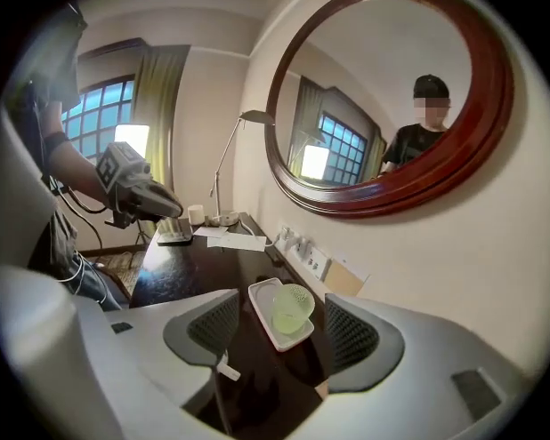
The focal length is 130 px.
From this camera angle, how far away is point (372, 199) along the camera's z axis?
8.16 inches

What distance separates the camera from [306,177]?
1.278 ft

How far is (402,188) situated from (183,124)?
1.55 m

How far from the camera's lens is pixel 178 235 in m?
0.58

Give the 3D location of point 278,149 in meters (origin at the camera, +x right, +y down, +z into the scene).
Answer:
(0.011, -0.294, 0.526)

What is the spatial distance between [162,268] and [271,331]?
0.43m

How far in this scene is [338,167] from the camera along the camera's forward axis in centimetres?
28.7

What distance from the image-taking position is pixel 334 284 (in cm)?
32.5

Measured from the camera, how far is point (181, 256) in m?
0.47

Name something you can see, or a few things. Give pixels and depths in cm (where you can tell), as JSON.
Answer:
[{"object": "white tray", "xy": [261, 300], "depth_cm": 31.1}, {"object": "pale green glass", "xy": [292, 308]}]

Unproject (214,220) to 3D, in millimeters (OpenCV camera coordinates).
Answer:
(-349, 4, 733)

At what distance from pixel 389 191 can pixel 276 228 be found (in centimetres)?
46.7

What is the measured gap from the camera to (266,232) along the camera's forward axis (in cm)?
69.6

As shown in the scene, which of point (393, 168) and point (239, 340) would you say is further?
point (239, 340)

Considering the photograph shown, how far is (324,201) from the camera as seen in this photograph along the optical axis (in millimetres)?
316

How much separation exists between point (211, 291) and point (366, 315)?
41.5cm

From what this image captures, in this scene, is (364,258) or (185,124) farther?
(185,124)

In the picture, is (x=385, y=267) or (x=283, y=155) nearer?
(x=385, y=267)
